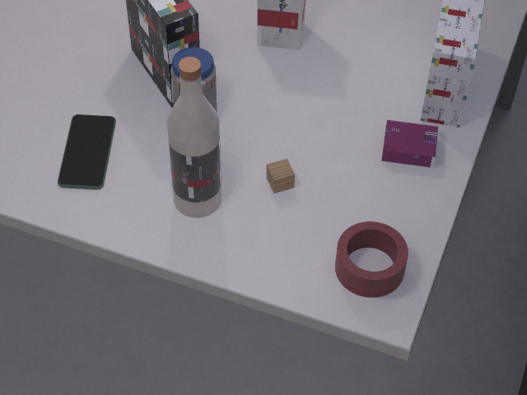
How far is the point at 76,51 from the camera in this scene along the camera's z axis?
6.249ft

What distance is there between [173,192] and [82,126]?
0.223 metres

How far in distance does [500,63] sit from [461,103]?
0.188m

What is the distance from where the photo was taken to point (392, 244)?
1.616 metres

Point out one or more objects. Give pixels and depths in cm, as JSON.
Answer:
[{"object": "box", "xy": [410, 143], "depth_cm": 174.5}]

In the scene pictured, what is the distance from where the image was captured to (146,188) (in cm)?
171.8

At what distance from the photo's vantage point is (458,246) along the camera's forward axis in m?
2.461

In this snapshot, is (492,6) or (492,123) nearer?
(492,6)

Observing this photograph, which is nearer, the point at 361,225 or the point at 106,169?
the point at 361,225

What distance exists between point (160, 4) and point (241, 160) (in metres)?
0.281

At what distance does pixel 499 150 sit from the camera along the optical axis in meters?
2.640

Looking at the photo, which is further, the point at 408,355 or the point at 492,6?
the point at 492,6

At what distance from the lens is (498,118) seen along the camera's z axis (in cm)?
270.3

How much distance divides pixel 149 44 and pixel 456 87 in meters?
0.511

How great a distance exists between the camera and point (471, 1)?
5.767 feet

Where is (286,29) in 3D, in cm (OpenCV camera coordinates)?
(4.1, -29.4, 187.8)

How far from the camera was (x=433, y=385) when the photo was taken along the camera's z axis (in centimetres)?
224.3

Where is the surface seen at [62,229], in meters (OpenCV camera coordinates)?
(-0.311, 0.049, 1.667)
